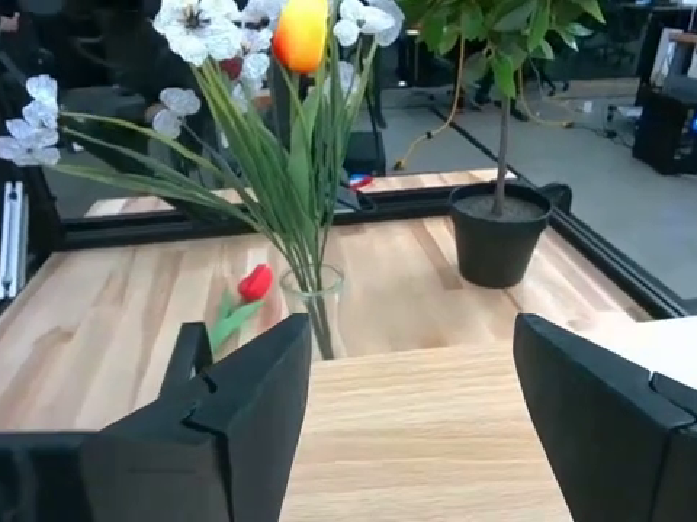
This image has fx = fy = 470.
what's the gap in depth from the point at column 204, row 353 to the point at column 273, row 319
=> About 30.2 cm
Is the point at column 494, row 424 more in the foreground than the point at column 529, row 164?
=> Yes
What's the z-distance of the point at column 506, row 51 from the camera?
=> About 39.9 cm
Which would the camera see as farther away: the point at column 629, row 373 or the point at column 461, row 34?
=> The point at column 461, row 34
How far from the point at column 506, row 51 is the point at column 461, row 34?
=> About 4.5 cm
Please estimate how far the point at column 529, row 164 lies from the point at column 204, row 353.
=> About 355.0 cm
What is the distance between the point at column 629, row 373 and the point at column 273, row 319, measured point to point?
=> About 48.4 cm
